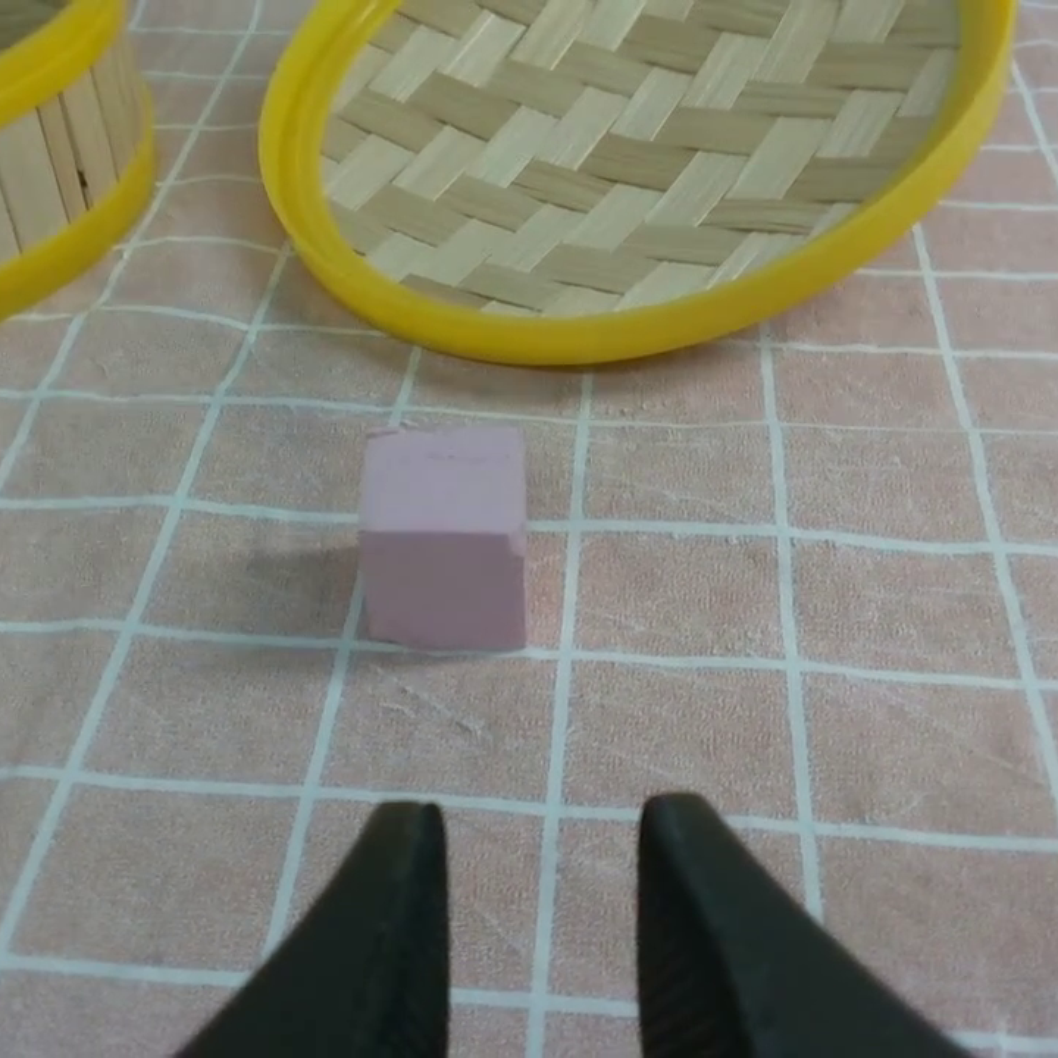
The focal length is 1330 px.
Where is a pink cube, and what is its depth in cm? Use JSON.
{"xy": [447, 479], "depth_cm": 27.8}
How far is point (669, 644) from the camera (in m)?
0.29
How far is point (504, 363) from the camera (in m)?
0.36
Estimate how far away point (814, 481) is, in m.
0.33
